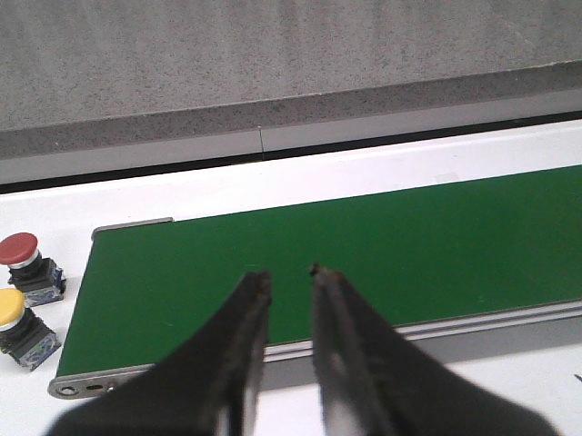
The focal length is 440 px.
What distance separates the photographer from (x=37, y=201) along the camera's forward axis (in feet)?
1.90

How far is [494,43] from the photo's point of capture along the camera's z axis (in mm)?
610

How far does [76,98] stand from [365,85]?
366mm

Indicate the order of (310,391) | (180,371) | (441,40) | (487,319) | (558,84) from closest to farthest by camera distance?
(180,371)
(487,319)
(310,391)
(558,84)
(441,40)

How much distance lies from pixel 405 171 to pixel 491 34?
241mm

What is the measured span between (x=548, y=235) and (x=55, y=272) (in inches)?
18.59

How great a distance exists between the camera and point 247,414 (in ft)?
0.28

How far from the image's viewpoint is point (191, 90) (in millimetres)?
574

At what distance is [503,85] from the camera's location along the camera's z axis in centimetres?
57.2

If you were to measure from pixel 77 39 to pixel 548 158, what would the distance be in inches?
27.94

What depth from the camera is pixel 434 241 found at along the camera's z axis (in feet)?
1.31

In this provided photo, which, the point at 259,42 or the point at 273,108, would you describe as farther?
the point at 259,42

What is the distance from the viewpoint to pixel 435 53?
601 mm

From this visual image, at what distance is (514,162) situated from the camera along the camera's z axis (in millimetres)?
573

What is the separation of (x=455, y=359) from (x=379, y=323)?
34.8 centimetres

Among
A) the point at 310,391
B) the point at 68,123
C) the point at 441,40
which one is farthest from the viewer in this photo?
the point at 441,40

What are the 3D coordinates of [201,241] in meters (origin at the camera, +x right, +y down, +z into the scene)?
(-0.085, 0.041, 0.419)

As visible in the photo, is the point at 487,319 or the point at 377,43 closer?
the point at 487,319

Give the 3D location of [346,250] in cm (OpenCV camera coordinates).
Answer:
(4.9, 4.7, 39.9)

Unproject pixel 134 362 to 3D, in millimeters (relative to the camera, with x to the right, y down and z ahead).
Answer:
(-117, 123, 334)

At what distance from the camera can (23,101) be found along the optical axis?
578 mm

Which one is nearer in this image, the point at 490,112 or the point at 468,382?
the point at 468,382

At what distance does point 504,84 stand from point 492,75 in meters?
0.03
